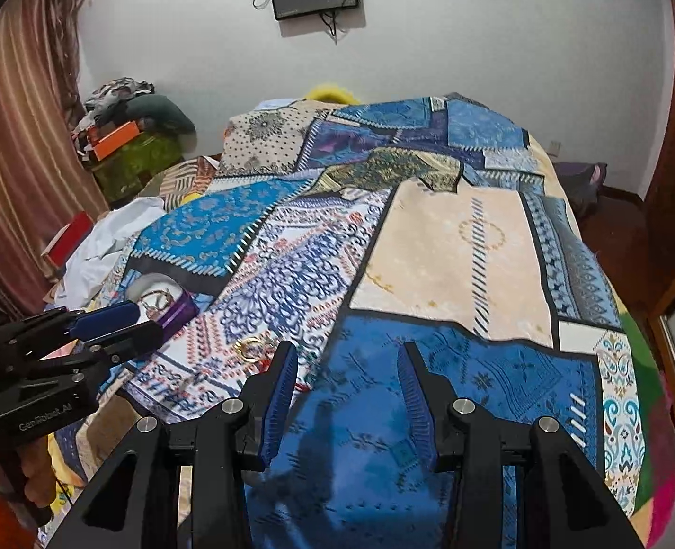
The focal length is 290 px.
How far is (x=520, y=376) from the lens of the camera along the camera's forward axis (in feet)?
0.504

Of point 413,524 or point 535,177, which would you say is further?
point 535,177

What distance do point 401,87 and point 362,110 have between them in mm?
720

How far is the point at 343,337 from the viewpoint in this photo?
0.195 m

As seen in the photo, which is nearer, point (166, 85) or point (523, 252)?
point (523, 252)

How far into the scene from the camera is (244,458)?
0.062 metres

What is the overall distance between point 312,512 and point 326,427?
4.8 cm

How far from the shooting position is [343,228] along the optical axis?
10.76 inches

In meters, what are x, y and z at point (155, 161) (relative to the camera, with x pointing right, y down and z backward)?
(-1.056, -0.655, -1.367)

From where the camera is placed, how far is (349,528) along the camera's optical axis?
92mm

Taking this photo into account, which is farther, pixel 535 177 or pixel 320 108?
pixel 320 108

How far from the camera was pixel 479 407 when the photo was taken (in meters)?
0.071

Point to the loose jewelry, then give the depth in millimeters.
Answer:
(254, 346), 201 millimeters

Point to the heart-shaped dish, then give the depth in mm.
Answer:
(163, 297), 278 mm

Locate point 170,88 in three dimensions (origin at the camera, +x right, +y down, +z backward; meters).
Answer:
(-1.014, -1.124, -1.291)

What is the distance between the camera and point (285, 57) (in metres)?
1.153

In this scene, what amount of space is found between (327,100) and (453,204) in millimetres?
1262

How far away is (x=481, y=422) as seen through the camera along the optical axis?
0.065 metres

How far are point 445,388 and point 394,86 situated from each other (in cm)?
149.2
